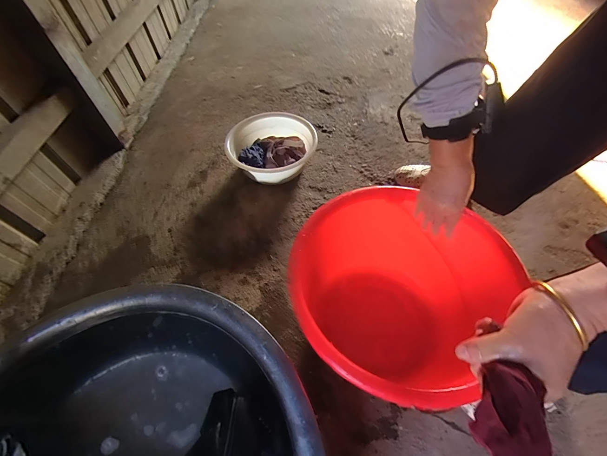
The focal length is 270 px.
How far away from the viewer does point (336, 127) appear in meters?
1.045

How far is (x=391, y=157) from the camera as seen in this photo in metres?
0.943

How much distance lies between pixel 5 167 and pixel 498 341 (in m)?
1.004

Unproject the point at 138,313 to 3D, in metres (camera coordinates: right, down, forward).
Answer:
(-0.323, 0.168, 0.528)

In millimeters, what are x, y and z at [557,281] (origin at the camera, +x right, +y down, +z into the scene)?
(234, 49, 249)

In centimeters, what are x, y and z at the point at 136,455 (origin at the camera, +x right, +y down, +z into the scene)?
(-26.7, 36.3, 43.1)

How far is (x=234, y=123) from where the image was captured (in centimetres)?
107.4

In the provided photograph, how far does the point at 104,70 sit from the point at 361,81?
1.002m

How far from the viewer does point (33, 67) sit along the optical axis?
2.289 ft

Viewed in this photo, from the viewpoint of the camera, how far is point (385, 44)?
1413 millimetres

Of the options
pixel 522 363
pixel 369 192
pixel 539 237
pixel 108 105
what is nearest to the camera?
pixel 522 363

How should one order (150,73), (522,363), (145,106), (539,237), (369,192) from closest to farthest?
(522,363)
(369,192)
(539,237)
(145,106)
(150,73)

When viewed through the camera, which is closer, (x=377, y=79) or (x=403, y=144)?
(x=403, y=144)

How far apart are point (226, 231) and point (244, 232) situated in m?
0.055

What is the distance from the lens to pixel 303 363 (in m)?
0.587

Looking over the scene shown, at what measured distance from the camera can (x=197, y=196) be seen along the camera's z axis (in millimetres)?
877

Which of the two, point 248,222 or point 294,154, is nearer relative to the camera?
point 248,222

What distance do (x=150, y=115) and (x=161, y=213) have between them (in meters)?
0.527

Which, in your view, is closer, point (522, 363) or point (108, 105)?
point (522, 363)

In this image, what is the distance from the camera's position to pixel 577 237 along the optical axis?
2.381 feet

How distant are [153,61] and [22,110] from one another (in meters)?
0.773

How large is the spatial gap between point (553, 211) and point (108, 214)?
1348mm

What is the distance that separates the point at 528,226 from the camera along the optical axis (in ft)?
2.485
